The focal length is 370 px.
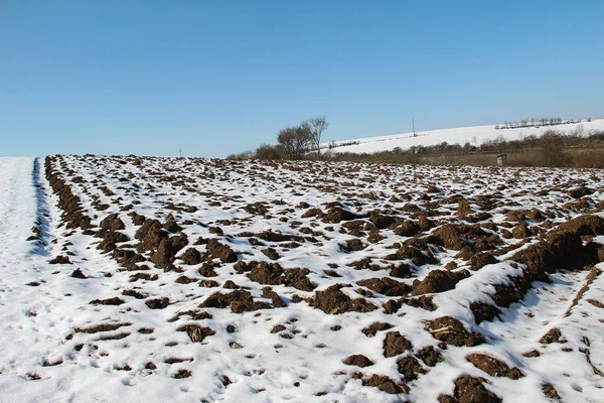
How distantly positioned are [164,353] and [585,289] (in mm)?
5374

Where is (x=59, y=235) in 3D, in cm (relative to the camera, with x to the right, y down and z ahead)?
(-592, 82, 910)

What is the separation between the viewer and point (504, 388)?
3215 mm

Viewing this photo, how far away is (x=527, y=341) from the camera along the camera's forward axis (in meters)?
4.00

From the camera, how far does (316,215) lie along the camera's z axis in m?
9.45

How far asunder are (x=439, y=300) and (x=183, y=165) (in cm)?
2158

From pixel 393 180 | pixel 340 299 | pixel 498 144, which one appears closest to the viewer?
pixel 340 299

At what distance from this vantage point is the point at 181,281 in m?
5.70

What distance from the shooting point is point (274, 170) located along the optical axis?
22250mm

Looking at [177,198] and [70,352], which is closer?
[70,352]

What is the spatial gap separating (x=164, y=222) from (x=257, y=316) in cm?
501

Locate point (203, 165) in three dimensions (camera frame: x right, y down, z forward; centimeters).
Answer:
(-632, -230, 2395)

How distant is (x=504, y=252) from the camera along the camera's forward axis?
634 cm

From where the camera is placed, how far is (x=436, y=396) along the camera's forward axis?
318 cm

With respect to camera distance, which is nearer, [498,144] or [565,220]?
[565,220]

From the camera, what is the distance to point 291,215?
9.73 metres

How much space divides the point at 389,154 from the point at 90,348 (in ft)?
128

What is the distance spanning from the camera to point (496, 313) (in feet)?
14.7

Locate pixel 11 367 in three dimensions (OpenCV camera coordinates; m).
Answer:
(-2.92, 1.67, 3.75)

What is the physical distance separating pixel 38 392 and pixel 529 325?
5.14 meters

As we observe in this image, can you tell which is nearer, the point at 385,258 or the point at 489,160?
the point at 385,258

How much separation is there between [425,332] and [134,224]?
23.9 feet

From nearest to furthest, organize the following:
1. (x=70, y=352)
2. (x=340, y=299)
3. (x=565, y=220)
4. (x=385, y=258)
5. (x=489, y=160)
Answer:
(x=70, y=352), (x=340, y=299), (x=385, y=258), (x=565, y=220), (x=489, y=160)
